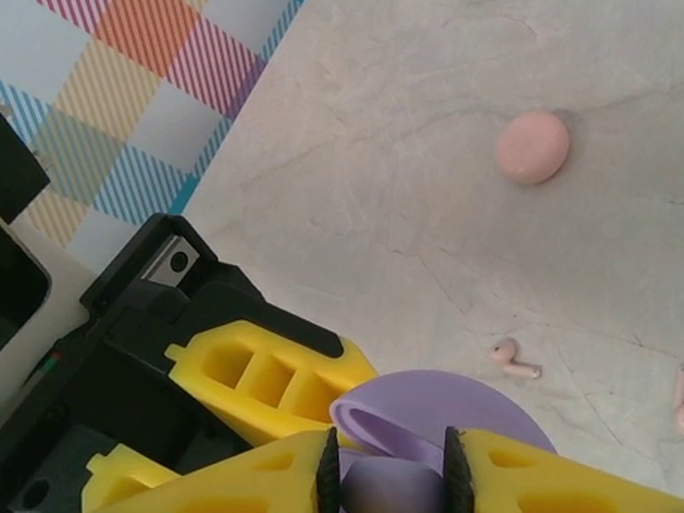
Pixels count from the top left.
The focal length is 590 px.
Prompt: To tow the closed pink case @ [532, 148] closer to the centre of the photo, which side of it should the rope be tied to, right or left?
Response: left

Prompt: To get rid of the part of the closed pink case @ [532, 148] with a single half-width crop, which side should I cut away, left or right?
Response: right

